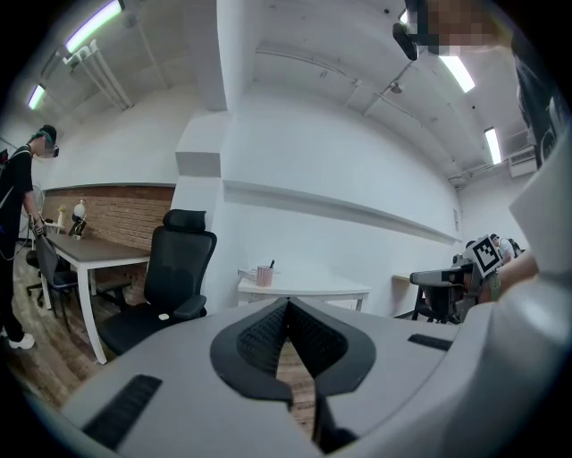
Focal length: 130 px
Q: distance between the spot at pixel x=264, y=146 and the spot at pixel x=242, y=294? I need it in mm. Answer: About 1271 mm.
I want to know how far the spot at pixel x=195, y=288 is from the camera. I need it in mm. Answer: 729 mm, roughly.
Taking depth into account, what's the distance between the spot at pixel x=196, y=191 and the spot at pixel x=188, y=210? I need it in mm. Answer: Close to 188 mm.
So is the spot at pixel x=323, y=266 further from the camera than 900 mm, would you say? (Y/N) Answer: Y
